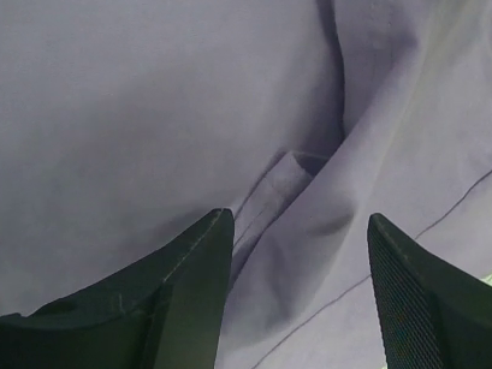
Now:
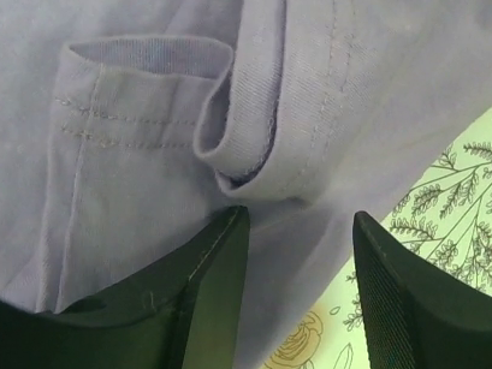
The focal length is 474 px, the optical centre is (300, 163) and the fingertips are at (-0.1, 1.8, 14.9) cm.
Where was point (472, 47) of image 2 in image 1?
out of view
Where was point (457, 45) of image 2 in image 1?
[482, 243]
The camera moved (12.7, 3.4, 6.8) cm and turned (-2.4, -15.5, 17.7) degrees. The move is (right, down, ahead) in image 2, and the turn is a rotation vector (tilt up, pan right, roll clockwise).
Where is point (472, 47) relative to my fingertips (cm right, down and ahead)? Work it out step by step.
Same point in image 1: out of view, so can't triangulate
Depth by eye: about 17.4 cm
Right of the camera = (x - centre x) * depth / focal length = (472 - 300) * 17.4 / 474 = 6.3 cm
Down from the camera = (y - centre y) * depth / focal length = (47 - 163) * 17.4 / 474 = -4.3 cm
Offset = (right, down, depth) - fingertips = (6.3, -4.3, 17.4) - (-0.1, 1.8, 14.9) = (6.4, -6.1, 2.5) cm
Between the fingers? no
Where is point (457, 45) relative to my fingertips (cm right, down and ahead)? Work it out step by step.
Same point in image 1: (482, 243)
Lens distortion: small
Corrected for the turn = (482, 243) rotated by (2.4, 15.5, -17.7) degrees = (664, 144)
Disparity in x = 664 - 457 = 207 px
Pixels from centre = 664 - 300 = 364 px
Depth = (focal length * move right - pixels from centre * move ahead) / disparity = (474 * 12.7 - 364 * 6.8) / 207 = (6019.8 - 2475.2) / 207 = 3544.6 / 207 = 17.1 cm
Right of the camera = (x - centre x) * depth / focal length = (457 - 300) * 17.1 / 474 = 5.7 cm
Down from the camera = (y - centre y) * depth / focal length = (45 - 163) * 17.1 / 474 = -4.3 cm
Offset = (right, down, depth) - fingertips = (5.7, -4.3, 17.1) - (-0.1, 1.8, 14.9) = (5.8, -6.1, 2.2) cm
Between the fingers? no
